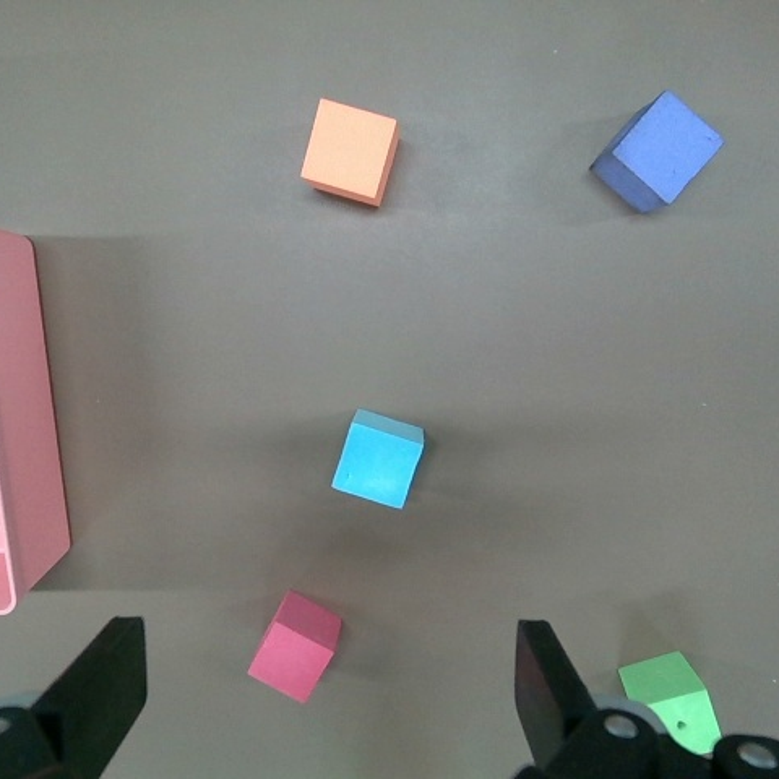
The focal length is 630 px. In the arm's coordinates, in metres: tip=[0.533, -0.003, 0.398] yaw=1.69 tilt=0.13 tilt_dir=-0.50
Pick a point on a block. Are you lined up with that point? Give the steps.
Block: pixel (666, 142)
Going straight down, the gripper lands at: (397, 377)
Gap right in the image ≈ 0.202 m
Gap up in the image ≈ 0.184 m
Image right, in the arm's axes = (cos(yaw), sin(yaw)) = (cos(1.69), sin(1.69)) = (-0.119, 0.993)
Image up, in the arm's axes = (-sin(yaw), cos(yaw)) = (-0.993, -0.119)
Move = gap right × image right + gap up × image up = 0.202 × (-0.119, 0.993) + 0.184 × (-0.993, -0.119) = (-0.207, 0.179) m
New position = tip + move = (0.533, -0.003) + (-0.207, 0.179) = (0.326, 0.176) m
Distance to move = √((-0.207)² + 0.179²) = 0.274 m
Lined up (within 0.02 m)? 0.274 ≥ 0.02, so no
